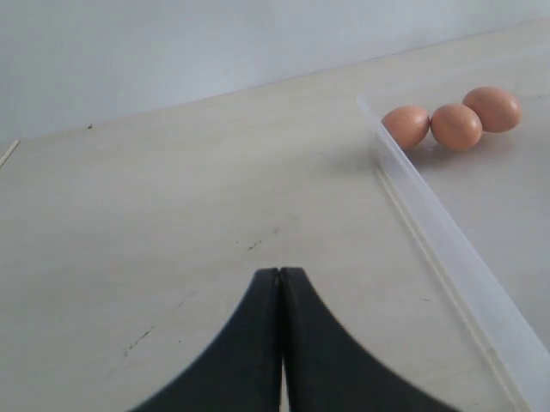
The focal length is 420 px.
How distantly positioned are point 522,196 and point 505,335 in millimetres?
152

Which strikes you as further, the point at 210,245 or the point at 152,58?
the point at 152,58

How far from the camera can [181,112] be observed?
0.642m

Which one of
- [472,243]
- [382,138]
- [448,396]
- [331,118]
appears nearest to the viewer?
[448,396]

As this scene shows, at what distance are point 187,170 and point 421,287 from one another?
29.3 cm

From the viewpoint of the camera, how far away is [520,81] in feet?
1.564

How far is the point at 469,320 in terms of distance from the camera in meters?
0.276

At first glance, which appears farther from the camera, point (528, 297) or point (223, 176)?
point (223, 176)

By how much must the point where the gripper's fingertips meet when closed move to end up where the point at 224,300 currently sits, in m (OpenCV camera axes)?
(-0.039, 0.055, 0.205)

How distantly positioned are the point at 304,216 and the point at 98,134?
1.285 feet

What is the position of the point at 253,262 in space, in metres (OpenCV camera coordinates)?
(-0.017, 0.063, 0.351)

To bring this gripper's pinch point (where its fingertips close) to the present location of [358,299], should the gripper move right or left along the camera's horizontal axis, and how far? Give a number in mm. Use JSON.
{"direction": "right", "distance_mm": 59}

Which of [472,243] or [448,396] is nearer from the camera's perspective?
[448,396]

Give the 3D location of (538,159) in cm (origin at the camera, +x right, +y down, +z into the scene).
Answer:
(24.3, -2.6, 39.2)

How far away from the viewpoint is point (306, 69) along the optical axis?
664mm

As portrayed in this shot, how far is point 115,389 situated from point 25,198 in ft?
1.041

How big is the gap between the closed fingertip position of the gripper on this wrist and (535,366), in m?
0.183

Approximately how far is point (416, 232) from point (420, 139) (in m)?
0.116

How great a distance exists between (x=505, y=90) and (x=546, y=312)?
0.240 meters

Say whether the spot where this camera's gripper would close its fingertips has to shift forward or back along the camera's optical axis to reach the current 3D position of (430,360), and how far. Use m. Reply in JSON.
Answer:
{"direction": "forward", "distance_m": 0.141}

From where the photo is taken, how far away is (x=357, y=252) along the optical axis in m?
0.338

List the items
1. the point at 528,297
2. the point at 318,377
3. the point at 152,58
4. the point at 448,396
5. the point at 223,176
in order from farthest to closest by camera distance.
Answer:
the point at 152,58 > the point at 223,176 > the point at 528,297 > the point at 448,396 > the point at 318,377

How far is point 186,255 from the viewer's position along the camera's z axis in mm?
372

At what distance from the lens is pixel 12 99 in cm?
62.5

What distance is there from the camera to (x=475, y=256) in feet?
0.858

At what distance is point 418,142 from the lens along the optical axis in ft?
1.376

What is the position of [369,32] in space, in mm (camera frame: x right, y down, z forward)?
(146, -234, 643)
